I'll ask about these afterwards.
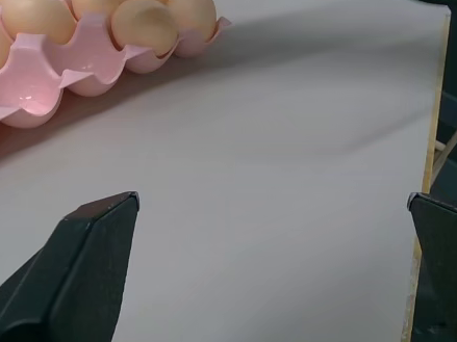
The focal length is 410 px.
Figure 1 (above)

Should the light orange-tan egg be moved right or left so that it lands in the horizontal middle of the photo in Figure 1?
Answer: Right
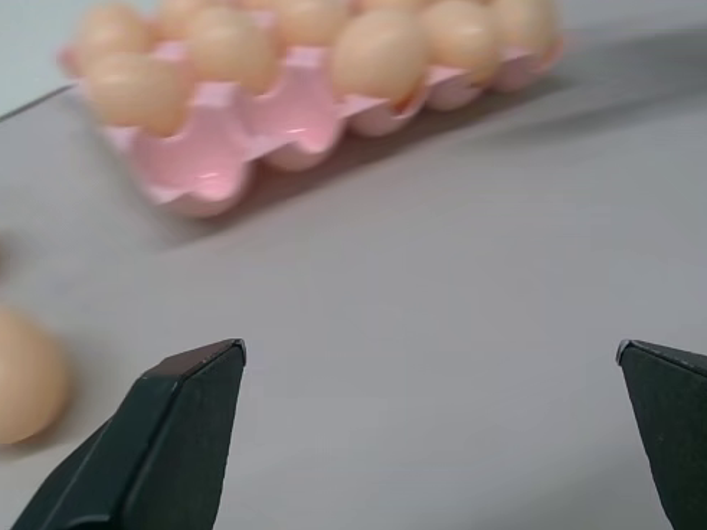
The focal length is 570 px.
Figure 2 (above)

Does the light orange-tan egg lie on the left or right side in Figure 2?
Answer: Left
